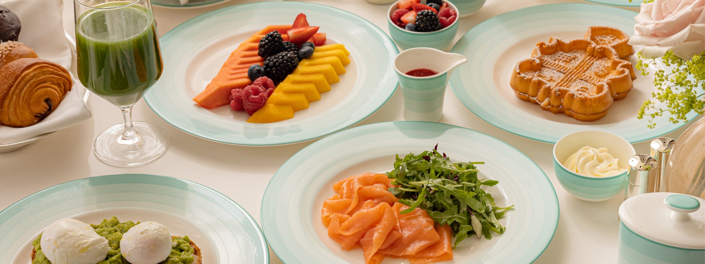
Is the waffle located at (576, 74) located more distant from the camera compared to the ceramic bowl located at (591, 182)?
yes
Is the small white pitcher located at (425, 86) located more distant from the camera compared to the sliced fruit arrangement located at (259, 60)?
no
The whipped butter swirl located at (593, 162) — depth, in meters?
Estimated at 0.792 meters.
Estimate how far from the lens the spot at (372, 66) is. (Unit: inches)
Its depth is about 39.1 inches.
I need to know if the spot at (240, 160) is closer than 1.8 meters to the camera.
yes
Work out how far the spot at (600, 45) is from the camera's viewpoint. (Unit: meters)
Its depth is about 0.966 meters.
